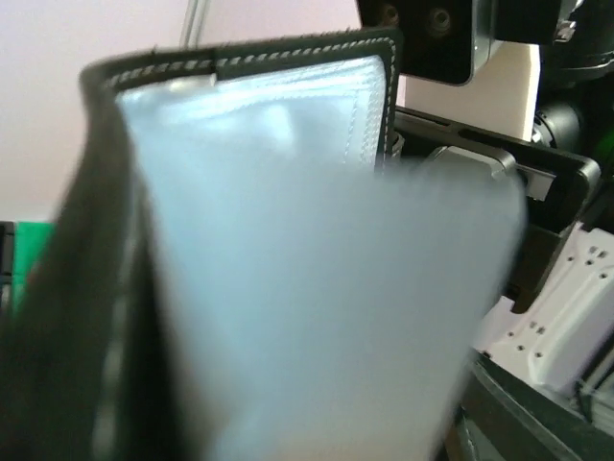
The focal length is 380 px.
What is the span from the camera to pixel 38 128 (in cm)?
60.7

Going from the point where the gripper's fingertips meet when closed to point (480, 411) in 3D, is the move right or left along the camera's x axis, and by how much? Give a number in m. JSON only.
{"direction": "right", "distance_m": 0.034}

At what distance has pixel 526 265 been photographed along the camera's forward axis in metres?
0.141

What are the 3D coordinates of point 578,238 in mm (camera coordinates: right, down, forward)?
(311, 12, 421)

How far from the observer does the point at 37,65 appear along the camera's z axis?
1.845 feet

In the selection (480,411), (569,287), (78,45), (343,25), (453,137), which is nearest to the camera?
(480,411)

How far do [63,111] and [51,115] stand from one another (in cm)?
2.3

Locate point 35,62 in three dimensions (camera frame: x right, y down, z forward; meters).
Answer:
(-0.402, -0.247, 0.558)

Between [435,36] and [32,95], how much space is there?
0.669 meters

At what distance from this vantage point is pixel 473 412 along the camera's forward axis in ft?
0.255

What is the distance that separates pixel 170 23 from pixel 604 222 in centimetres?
80.9

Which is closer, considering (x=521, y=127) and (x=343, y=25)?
(x=521, y=127)

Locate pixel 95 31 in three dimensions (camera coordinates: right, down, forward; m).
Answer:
(-0.349, -0.328, 0.622)

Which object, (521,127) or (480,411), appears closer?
(480,411)

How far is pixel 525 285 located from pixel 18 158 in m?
0.720

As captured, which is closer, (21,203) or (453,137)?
(453,137)

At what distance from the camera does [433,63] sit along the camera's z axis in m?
0.117

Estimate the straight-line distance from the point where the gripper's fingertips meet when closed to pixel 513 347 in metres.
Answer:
0.428

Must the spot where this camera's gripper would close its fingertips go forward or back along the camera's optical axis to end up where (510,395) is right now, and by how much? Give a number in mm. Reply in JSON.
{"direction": "back", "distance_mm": 29}

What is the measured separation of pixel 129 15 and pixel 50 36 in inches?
6.24

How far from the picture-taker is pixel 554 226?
131 millimetres

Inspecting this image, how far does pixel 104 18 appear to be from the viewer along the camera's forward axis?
62.7cm

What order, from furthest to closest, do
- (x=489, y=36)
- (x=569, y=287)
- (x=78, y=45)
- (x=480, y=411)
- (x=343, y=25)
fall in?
(x=343, y=25)
(x=78, y=45)
(x=569, y=287)
(x=489, y=36)
(x=480, y=411)

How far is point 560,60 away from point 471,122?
62mm

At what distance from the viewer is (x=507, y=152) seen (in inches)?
5.26

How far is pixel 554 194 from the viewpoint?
0.127 metres

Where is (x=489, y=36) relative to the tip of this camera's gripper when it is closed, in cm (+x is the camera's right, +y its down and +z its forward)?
(5.3, -8.9, 1.2)
